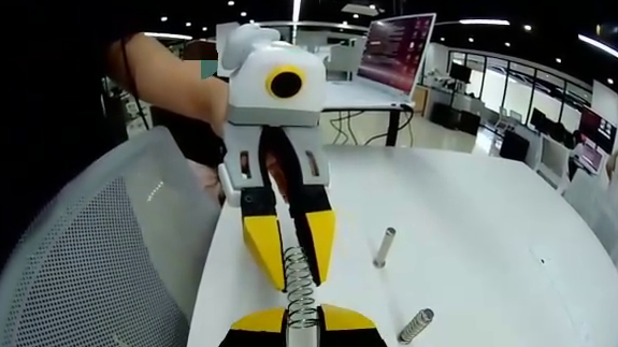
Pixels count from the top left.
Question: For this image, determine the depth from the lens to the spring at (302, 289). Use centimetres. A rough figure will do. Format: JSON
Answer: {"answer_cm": 13}

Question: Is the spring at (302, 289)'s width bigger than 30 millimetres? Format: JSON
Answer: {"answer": false}

